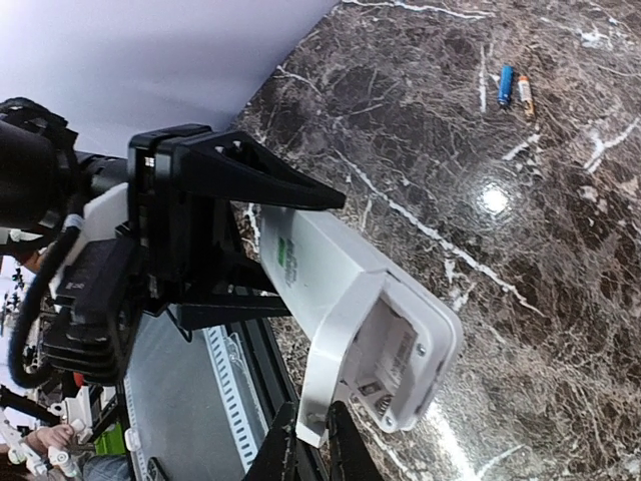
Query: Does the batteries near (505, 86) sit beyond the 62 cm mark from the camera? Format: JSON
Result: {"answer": false}
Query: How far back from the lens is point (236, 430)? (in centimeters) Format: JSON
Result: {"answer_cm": 37.8}
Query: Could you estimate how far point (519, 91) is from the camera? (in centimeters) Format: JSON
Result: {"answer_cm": 25.2}
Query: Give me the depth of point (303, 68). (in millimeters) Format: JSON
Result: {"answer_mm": 483}
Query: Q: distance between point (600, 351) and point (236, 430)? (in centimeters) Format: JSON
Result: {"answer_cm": 39.3}
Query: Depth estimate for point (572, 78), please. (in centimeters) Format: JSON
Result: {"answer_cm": 21.7}
